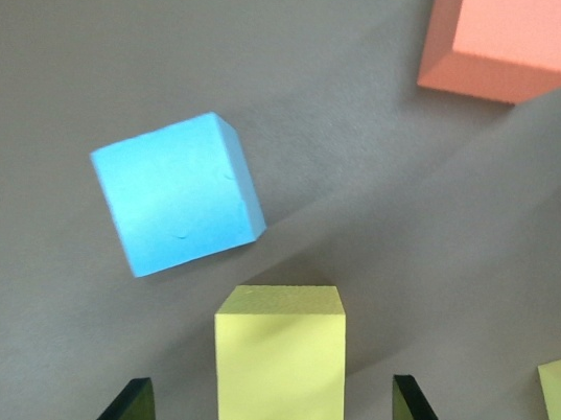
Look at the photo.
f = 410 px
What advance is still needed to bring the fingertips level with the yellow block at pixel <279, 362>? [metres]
0.025 m.
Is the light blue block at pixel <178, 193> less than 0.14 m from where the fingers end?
Yep.
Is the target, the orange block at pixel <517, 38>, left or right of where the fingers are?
Right.
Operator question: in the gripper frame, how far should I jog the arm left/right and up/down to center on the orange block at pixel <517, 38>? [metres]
Right 0.103 m, up 0.142 m.
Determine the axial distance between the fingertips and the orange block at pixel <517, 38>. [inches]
0.8 in.
